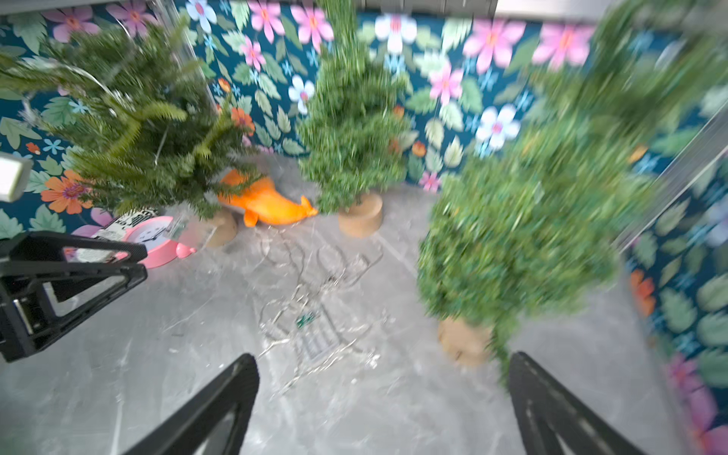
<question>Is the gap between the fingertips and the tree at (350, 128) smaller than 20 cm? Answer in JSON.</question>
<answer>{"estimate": false}</answer>
